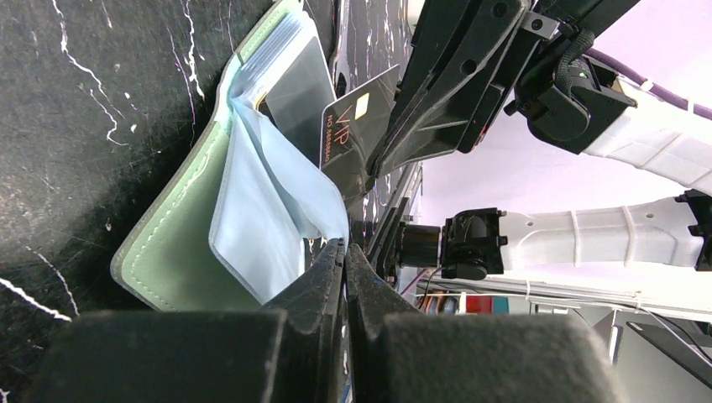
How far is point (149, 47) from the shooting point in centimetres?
10.9

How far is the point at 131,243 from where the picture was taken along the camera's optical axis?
3.66 inches

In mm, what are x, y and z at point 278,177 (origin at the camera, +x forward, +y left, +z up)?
(133, 26, 10)

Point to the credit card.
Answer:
(348,126)

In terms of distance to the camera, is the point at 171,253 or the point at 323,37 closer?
the point at 171,253

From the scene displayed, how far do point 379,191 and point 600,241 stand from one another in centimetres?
25.9

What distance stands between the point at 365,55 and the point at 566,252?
0.327 metres

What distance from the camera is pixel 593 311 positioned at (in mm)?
799

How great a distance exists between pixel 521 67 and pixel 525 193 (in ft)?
1.868

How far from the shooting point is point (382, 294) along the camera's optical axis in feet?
0.290

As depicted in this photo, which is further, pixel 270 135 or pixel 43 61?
pixel 270 135

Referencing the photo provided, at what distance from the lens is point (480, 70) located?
0.697ft

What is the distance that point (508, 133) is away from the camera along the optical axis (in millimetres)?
695

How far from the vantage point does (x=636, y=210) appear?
15.98 inches

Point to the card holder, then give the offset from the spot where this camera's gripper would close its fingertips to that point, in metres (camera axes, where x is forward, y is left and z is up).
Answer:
[168, 252], offset (-0.048, 0.049, 0.004)

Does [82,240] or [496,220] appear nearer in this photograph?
[82,240]

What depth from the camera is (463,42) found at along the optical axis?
0.679 ft

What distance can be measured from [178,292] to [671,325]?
94.2 cm

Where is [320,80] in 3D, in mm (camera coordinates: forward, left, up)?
(177, 14, 61)
